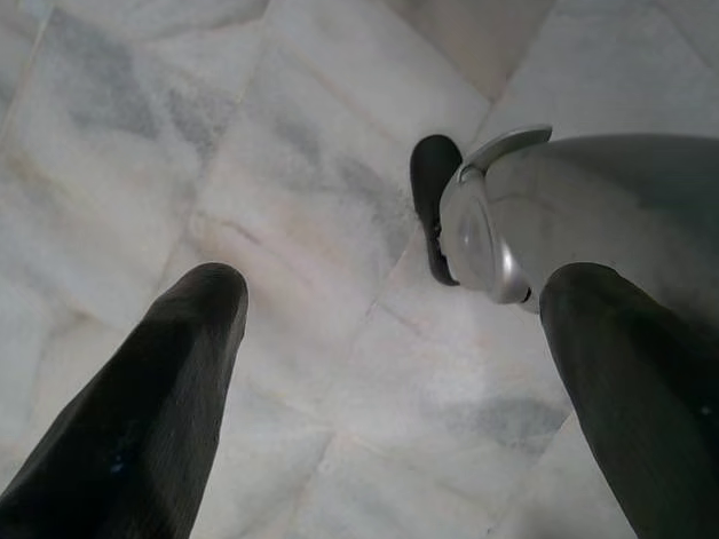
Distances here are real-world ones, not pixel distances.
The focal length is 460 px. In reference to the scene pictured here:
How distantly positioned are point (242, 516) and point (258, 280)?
1.153 feet

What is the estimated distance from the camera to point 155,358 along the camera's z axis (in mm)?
65

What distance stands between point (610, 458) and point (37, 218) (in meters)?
0.693

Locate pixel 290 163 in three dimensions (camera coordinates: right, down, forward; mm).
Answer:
(-85, -132, 570)

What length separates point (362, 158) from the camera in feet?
1.857

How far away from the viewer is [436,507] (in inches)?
25.50

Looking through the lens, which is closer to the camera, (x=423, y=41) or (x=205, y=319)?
(x=205, y=319)

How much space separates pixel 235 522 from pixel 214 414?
0.694 meters

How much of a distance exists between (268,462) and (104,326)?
292mm

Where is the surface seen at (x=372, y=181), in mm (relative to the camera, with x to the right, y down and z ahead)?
(18, -109, 572)

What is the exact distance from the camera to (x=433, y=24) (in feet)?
1.738

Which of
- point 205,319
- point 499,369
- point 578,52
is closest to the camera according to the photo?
point 205,319

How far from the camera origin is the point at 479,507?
64.5 cm

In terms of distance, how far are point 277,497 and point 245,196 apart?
427 millimetres

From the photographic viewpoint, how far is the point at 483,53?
1.755 ft

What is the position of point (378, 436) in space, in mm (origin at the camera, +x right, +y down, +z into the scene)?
(27, 232, 634)

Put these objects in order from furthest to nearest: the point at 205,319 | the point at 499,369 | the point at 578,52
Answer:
the point at 499,369 → the point at 578,52 → the point at 205,319

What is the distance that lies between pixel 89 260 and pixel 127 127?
179 millimetres

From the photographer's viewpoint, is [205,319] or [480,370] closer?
[205,319]

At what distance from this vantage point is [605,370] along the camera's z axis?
0.076m

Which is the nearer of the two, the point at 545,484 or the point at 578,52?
the point at 578,52

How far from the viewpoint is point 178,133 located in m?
0.563

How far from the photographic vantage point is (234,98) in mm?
553
